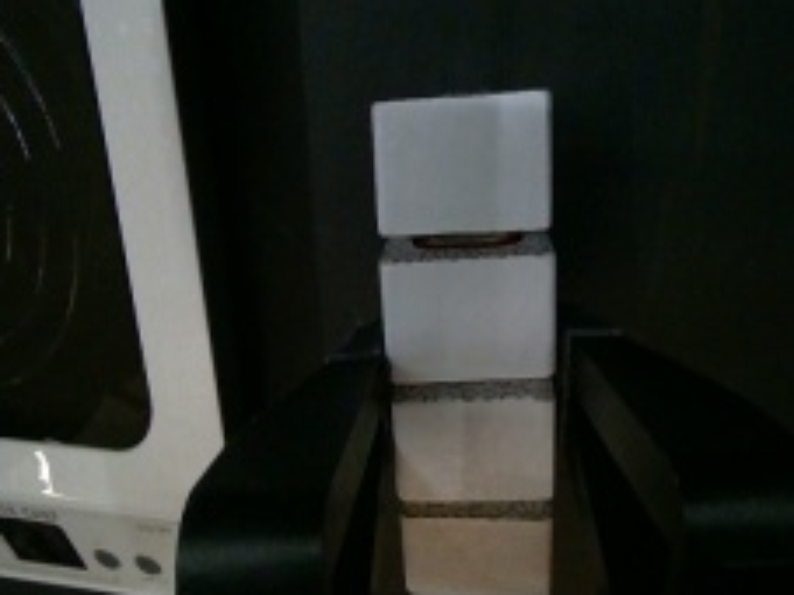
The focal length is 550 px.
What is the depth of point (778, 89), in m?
0.136
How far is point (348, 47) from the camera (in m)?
0.145
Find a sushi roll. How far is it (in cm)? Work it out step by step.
Position in the image: (466, 173)
Edge pixels: (376, 167), (551, 161)
Size in pixels = sqrt((551 - 376)^2 + (167 - 161)^2) = 175 px
Physical size ≈ 3.4 cm
Distance from the camera = focal length * physical size / size in pixels = 550 * 3.4 / 175 = 10.7 cm
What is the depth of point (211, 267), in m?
0.144
